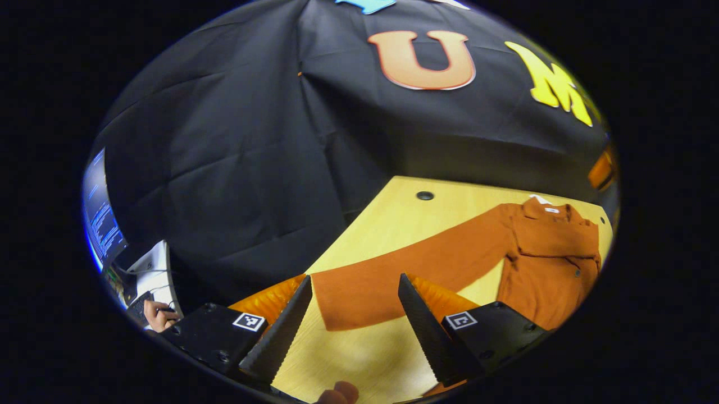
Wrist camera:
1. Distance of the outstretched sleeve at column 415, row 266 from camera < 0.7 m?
Yes.
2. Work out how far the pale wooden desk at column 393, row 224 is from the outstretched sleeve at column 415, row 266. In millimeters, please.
143 mm.
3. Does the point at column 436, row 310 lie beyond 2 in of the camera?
Yes.
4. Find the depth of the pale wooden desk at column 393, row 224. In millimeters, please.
400 mm.
